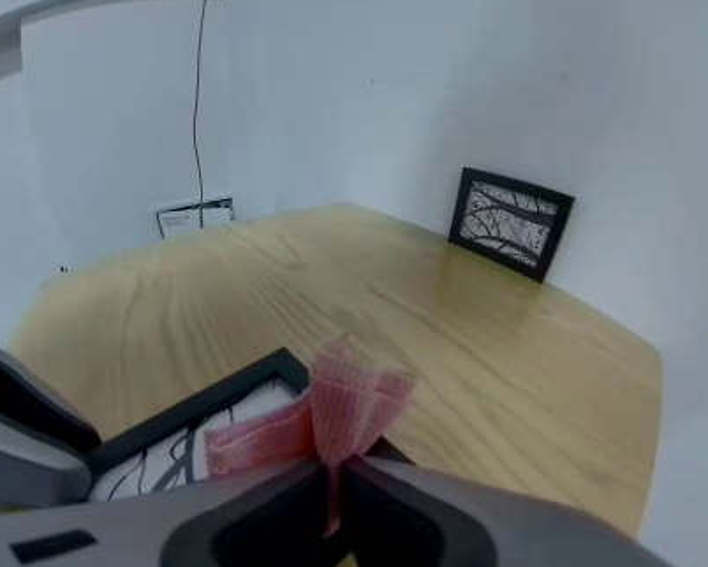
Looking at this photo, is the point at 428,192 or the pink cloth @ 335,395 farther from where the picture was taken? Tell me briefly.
I'd go with the point at 428,192.
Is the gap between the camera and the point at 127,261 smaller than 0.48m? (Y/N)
Y
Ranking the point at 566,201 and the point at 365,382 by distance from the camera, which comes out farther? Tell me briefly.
The point at 566,201, it's more distant.
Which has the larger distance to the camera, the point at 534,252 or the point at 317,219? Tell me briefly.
The point at 317,219 lies farther out.
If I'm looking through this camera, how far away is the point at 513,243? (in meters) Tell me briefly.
Looks like 0.319m.
